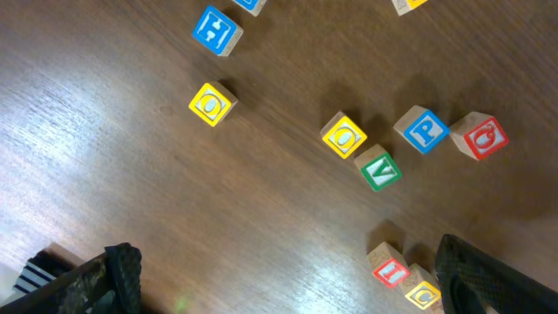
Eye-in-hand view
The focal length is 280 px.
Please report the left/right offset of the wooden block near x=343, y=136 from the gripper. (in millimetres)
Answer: Right 60 mm.
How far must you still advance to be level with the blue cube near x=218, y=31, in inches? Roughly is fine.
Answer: 8 in.
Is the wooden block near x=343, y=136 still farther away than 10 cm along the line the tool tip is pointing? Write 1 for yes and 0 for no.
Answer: 1
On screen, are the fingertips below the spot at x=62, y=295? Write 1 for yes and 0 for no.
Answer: 0.
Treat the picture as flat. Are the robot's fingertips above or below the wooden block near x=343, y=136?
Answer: Below.
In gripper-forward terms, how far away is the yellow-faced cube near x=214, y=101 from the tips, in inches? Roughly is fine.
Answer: 7 in.
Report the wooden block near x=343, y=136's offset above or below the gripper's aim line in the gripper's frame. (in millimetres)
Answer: Down 26 mm.
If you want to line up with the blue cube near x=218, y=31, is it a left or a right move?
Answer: Left.
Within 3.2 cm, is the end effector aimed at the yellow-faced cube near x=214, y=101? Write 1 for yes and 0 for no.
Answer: 0
